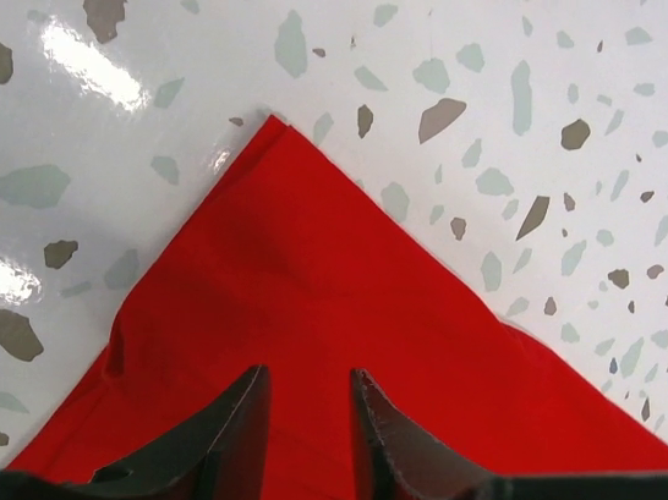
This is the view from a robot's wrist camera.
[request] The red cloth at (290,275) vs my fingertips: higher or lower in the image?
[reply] higher
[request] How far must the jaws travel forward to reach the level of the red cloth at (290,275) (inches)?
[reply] 2.3
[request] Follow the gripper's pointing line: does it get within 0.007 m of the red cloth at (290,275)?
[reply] no
